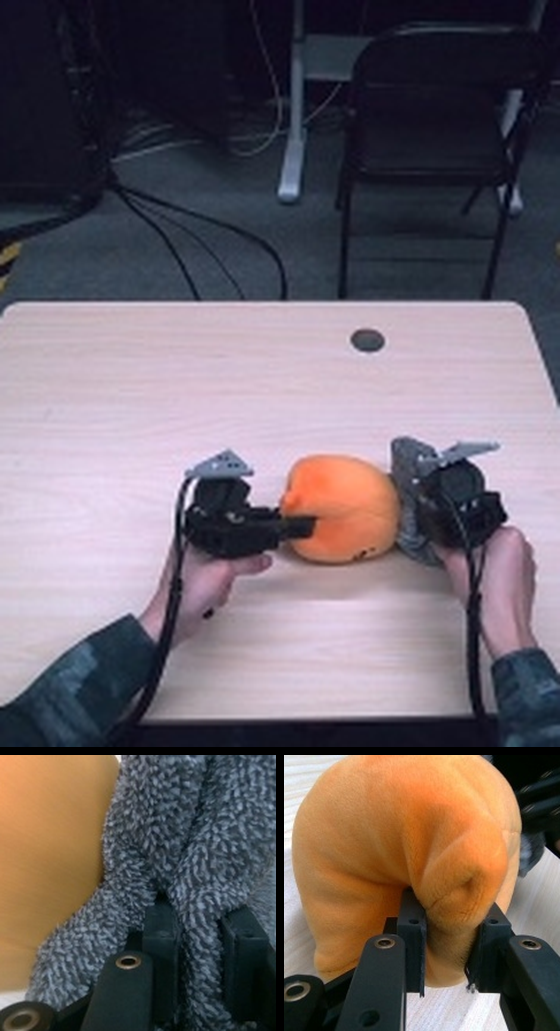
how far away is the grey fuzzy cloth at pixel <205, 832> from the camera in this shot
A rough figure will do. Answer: approximately 80 mm
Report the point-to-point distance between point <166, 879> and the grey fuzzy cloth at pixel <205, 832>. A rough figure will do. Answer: approximately 18 mm
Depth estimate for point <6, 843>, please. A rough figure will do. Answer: approximately 103 mm
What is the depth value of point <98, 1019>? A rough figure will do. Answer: approximately 53 mm
